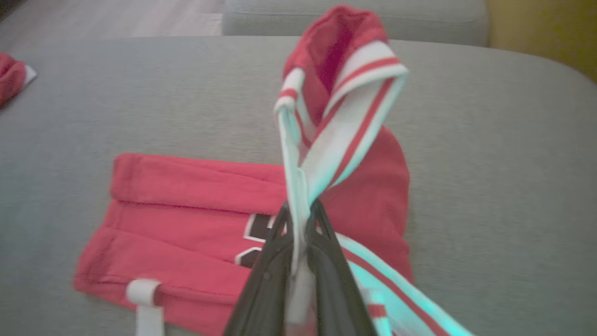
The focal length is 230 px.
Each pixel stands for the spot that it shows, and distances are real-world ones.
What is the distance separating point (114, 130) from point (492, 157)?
16.52 inches

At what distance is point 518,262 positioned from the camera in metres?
0.18

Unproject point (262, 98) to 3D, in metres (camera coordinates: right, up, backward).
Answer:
(-0.043, 0.082, -0.282)

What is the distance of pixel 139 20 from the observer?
1167 millimetres

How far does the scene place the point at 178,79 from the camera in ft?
1.03

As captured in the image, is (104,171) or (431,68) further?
(431,68)

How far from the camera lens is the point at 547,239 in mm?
190

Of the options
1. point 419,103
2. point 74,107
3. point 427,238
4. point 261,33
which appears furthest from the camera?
point 261,33

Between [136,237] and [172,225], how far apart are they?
0.03 metres

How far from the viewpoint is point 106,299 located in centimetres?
18.4

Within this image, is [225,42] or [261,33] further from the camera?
[261,33]

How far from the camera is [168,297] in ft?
0.59

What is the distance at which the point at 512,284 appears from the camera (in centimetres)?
17.5

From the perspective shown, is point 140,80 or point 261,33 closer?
point 140,80

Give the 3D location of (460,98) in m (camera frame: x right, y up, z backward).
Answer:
(0.191, 0.082, -0.275)

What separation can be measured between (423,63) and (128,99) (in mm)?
388

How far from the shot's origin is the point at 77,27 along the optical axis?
1.20 meters

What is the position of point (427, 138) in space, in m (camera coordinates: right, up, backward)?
(0.136, 0.031, -0.244)

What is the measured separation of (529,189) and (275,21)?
49.0 cm

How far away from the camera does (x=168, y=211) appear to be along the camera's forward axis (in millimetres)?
214

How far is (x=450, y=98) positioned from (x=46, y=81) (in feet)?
1.89

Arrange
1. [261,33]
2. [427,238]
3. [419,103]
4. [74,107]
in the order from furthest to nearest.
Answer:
1. [261,33]
2. [74,107]
3. [419,103]
4. [427,238]

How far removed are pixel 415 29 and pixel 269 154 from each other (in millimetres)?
406
